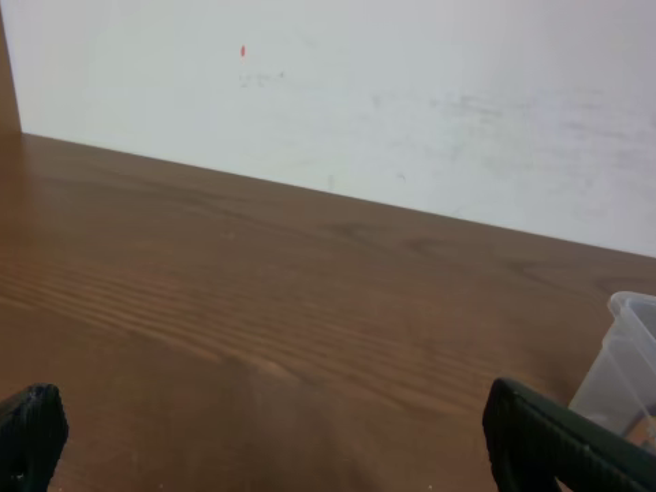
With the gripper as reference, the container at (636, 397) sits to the right.
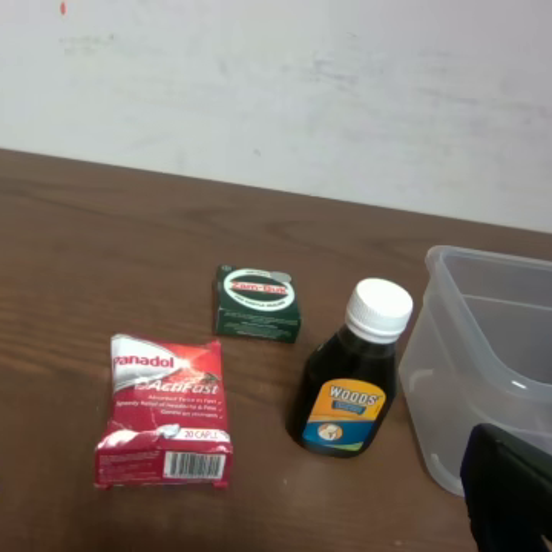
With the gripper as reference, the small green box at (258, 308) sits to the right.
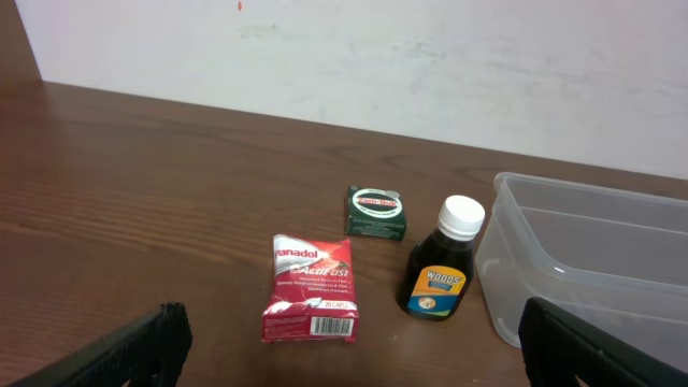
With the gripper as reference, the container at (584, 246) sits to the right.
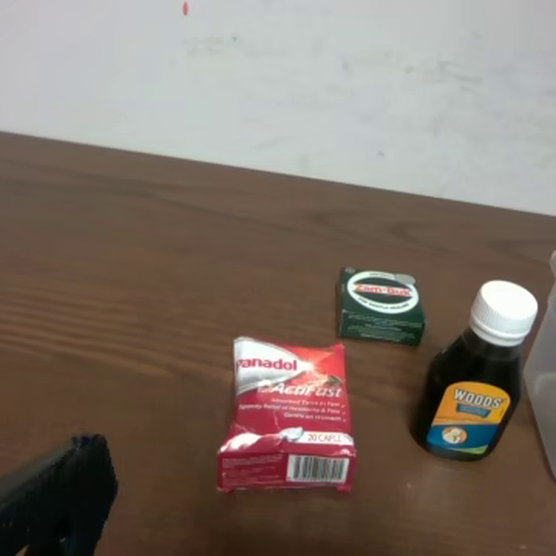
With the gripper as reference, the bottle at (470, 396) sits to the right.
